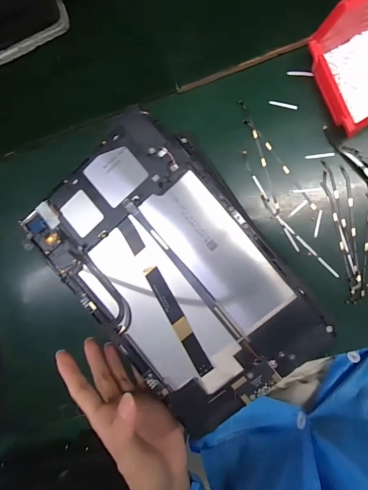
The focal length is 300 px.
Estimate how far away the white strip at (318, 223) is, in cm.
34.4
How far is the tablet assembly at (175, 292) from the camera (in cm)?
24.3
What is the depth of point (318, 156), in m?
0.337
